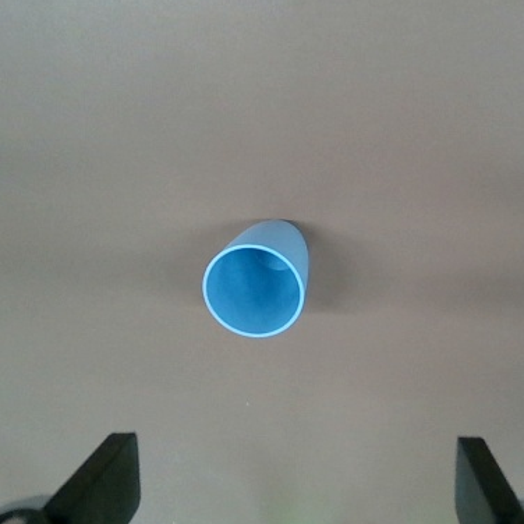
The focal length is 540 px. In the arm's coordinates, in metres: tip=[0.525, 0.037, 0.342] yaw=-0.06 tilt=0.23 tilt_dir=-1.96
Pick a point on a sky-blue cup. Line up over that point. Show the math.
Sky-blue cup: at (255, 279)
Where the gripper would land: (350, 193)
Offset right in the picture ≈ -0.085 m
Offset up in the picture ≈ -0.073 m
Picture right, in the arm's axes = (cos(yaw), sin(yaw)) = (cos(-0.06), sin(-0.06)) = (0.998, -0.060)
Picture up, in the arm's axes = (-sin(yaw), cos(yaw)) = (0.060, 0.998)
Move = offset right * picture right + offset up * picture up = -0.085 * (0.998, -0.060) + (-0.073) * (0.060, 0.998) = (-0.089, -0.068) m
Target = tip + move = (0.525, 0.037) + (-0.089, -0.068) = (0.436, -0.031) m
Length of the move = sqrt((-0.089)^2 + (-0.068)^2) = 0.112 m
Lined up before moving (within 0.02 m)? 0.112 >= 0.02, so no
